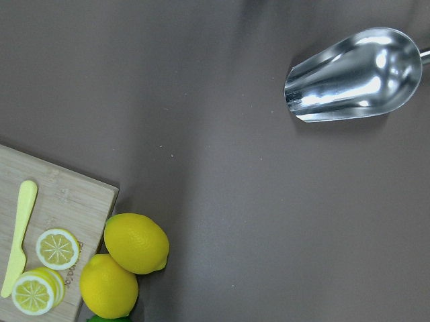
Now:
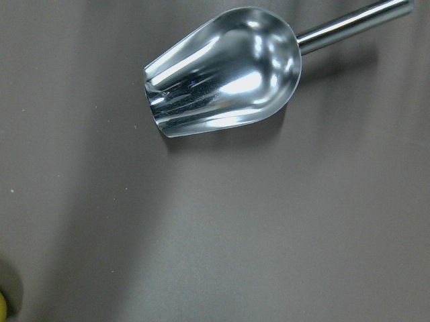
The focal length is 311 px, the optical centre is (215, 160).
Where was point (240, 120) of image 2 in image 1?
[360, 114]
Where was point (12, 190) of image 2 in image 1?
[172, 155]
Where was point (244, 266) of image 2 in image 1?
[345, 223]
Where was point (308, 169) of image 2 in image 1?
[402, 153]
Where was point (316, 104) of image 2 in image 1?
[415, 104]
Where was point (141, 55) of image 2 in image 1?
[281, 57]
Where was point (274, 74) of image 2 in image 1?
[391, 80]
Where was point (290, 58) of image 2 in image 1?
[409, 67]
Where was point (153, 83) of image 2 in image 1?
[294, 82]
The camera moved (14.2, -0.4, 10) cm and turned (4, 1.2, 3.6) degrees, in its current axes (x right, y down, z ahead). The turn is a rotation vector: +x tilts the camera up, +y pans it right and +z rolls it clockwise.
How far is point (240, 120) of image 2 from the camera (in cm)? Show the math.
Match in image 1: (360, 114)
Lens distortion: small
Without the rotation = (360, 114) rotated by (-4, -1.2, -3.6) degrees = (348, 128)
Parallax in x = 348 - 240 = 108 px
Pixels from centre = 348 - 215 = 133 px
Depth = (focal length * move right - pixels from centre * move ahead) / parallax = (311 * 14.2 - 133 * 10) / 108 = (4416.2 - 1330) / 108 = 3086.2 / 108 = 28.6 cm
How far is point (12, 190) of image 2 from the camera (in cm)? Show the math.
Match in image 1: (172, 155)
Lens distortion: small
Without the rotation = (172, 155) rotated by (-4, -1.2, -3.6) degrees = (166, 180)
Parallax in x = 166 - 12 = 154 px
Pixels from centre = 166 - 215 = -49 px
Depth = (focal length * move right - pixels from centre * move ahead) / parallax = (311 * 14.2 - (-49) * 10) / 154 = (4416.2 - (-490)) / 154 = 4906.2 / 154 = 31.9 cm
